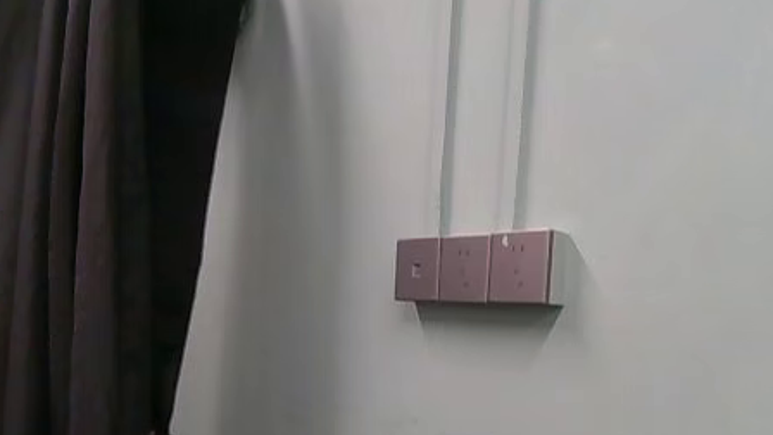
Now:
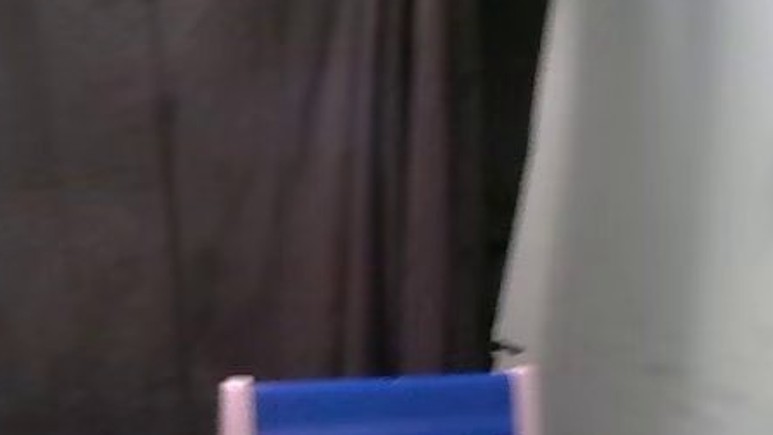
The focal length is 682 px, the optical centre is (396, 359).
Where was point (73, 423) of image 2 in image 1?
out of view
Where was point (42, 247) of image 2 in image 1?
out of view
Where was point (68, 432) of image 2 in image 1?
out of view
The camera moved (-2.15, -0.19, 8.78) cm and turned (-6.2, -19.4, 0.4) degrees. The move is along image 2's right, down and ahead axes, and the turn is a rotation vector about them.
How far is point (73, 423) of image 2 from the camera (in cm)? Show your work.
In image 1: out of view, so can't triangulate
Estimated depth ≈ 119.5 cm
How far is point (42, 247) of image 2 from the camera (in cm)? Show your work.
In image 1: out of view, so can't triangulate
Estimated depth ≈ 113.4 cm
